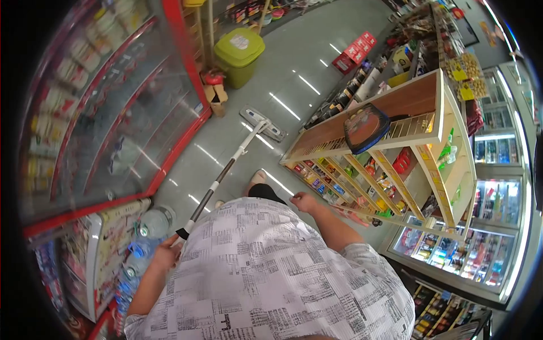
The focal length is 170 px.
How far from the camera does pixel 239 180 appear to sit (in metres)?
1.502

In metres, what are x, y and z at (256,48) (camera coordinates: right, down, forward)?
(-0.190, -0.852, 0.982)

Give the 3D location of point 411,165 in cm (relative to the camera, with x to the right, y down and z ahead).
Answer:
(58.5, -2.5, 64.1)

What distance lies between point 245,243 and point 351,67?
211.1 centimetres

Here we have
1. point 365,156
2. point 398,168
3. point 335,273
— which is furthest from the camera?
point 365,156

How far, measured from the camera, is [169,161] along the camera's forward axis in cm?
130.5

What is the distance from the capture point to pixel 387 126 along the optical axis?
0.454 m

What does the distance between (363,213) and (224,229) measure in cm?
126.4

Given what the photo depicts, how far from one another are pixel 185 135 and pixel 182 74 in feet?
2.049

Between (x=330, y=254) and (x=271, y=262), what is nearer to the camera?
(x=271, y=262)

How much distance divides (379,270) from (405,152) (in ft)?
1.834

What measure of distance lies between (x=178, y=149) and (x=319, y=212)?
1.286m

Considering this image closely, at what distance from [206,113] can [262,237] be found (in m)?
1.256

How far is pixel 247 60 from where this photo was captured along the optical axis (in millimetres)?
978

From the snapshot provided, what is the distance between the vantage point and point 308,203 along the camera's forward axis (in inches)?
26.22

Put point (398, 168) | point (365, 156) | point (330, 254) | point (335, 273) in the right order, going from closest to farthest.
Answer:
point (335, 273) < point (330, 254) < point (398, 168) < point (365, 156)

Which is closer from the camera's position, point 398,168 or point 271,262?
point 271,262

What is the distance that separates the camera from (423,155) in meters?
0.402

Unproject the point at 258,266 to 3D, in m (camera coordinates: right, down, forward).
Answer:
(-0.040, 0.148, 0.240)

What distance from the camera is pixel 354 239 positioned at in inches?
19.54

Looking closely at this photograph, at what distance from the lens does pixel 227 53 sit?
955mm

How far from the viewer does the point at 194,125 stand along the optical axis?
1214mm

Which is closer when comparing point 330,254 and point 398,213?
point 330,254
